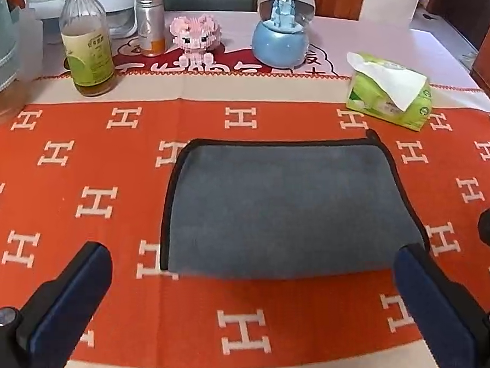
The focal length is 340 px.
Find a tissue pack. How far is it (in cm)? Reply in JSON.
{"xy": [368, 98], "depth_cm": 49.2}
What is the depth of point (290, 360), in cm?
27.5
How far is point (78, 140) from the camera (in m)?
0.44
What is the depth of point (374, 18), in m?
0.78
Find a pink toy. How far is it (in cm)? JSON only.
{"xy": [197, 34], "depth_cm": 54.0}
